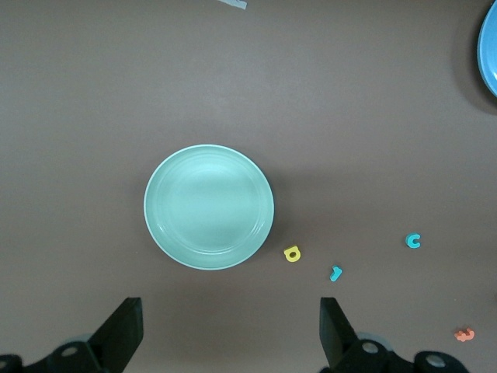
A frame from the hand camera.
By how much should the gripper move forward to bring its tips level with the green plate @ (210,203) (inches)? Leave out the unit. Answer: 12.5
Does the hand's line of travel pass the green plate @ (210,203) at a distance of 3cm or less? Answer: no
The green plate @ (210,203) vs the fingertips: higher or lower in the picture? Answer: higher
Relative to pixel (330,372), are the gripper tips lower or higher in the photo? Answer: higher
